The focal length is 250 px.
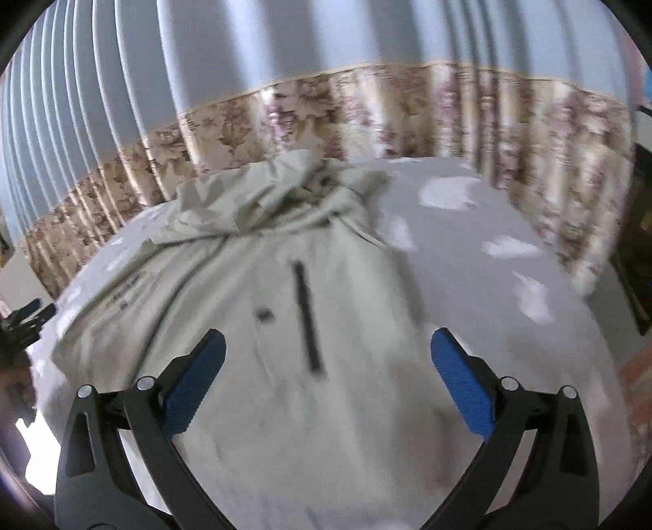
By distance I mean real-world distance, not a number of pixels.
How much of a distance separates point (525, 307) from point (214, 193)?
512 millimetres

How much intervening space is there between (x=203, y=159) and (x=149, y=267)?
1.301 feet

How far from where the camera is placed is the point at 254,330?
219mm

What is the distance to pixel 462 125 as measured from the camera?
19.10 inches

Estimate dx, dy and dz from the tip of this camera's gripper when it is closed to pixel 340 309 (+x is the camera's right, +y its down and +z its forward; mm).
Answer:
(10, 6, 91)

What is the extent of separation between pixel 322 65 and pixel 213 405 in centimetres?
71.8

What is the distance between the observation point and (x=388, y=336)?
7.16 inches

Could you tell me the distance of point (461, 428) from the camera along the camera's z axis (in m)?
0.124

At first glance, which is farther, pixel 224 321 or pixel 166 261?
pixel 166 261

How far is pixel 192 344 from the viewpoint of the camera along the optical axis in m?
0.208

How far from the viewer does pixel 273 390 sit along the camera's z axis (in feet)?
0.545

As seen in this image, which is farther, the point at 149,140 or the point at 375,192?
the point at 149,140

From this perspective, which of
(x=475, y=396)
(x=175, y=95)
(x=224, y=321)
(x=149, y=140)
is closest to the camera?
(x=475, y=396)

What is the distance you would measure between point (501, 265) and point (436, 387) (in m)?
0.157

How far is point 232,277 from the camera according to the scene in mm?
293

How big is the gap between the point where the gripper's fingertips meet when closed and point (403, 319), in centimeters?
8.5

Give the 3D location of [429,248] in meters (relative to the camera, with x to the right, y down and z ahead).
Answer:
(0.116, -0.016, 0.271)

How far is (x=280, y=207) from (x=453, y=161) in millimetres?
407

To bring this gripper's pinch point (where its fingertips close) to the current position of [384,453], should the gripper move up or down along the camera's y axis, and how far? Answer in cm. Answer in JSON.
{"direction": "down", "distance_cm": 8.1}

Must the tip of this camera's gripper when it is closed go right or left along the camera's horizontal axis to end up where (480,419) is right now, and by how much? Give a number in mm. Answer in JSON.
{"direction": "right", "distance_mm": 47}

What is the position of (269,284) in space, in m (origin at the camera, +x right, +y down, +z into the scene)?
(-0.063, 0.024, 0.269)

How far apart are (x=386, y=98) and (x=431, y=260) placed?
1.470ft

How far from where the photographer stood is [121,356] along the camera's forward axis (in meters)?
0.199

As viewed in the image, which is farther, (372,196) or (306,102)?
(306,102)

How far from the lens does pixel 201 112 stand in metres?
0.536

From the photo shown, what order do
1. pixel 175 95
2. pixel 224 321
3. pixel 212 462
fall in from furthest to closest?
pixel 175 95, pixel 224 321, pixel 212 462

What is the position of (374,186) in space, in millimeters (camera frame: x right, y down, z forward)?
(80, -129, 410)
